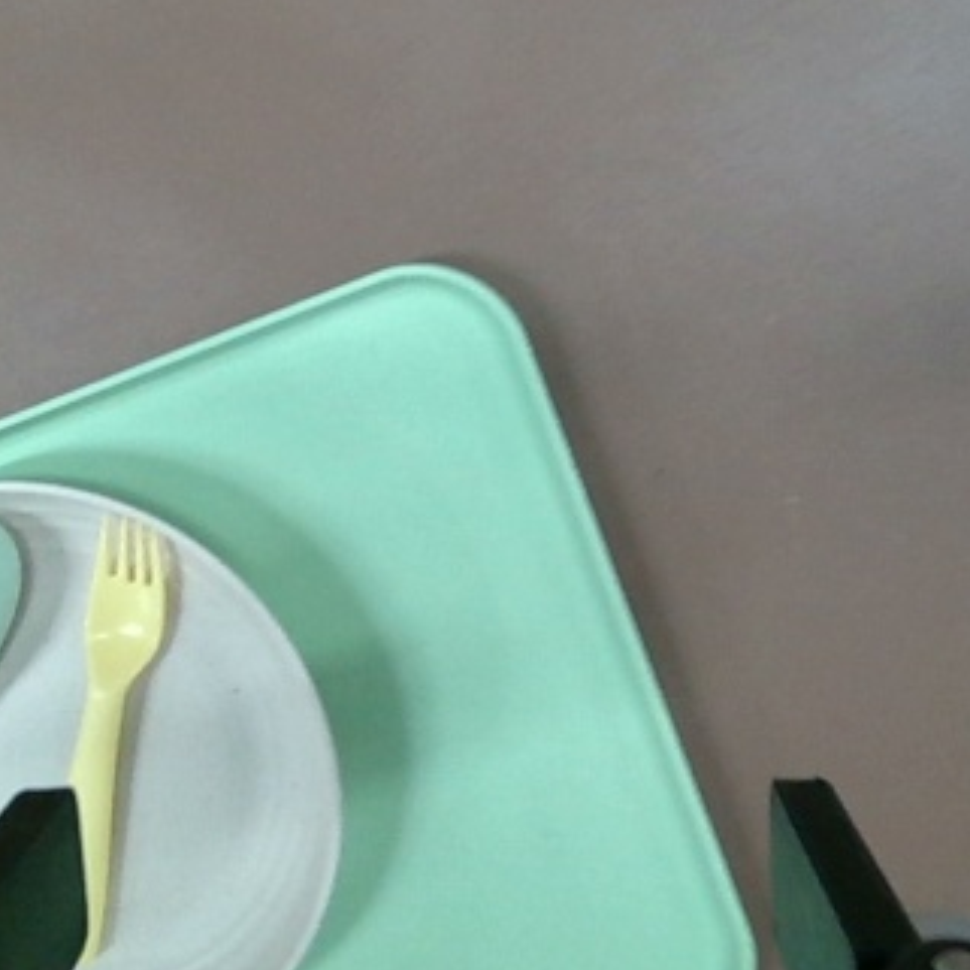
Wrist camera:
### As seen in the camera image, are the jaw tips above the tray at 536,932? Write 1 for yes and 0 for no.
1

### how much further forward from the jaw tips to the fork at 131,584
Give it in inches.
8.0

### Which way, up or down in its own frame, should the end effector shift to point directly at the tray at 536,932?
down

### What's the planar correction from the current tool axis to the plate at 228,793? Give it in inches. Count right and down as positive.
-3.1, 4.0

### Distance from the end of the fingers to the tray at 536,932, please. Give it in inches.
9.7

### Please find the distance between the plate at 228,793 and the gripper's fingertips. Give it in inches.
9.6

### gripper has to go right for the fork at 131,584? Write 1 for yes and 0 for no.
0

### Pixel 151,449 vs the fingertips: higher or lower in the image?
higher

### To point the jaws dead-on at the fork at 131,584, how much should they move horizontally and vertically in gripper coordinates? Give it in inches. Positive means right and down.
-4.2, 1.2

